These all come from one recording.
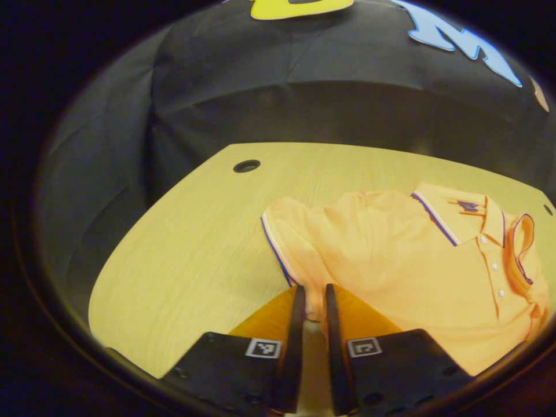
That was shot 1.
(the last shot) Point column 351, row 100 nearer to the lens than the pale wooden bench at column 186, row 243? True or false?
False.
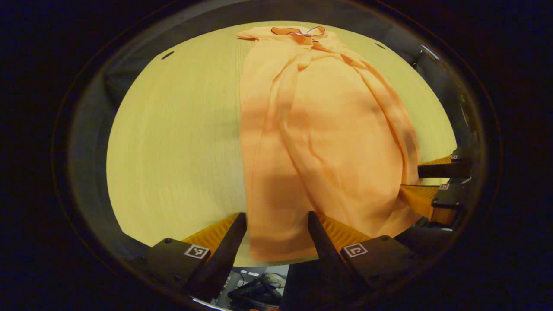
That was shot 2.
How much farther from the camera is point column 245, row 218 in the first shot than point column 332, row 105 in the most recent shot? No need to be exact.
0.13 meters.
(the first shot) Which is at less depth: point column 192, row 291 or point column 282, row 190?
Point column 192, row 291.
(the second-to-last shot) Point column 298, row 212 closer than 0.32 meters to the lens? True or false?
True.
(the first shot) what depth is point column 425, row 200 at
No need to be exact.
0.22 meters.
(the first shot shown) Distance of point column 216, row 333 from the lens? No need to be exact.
0.07 meters.
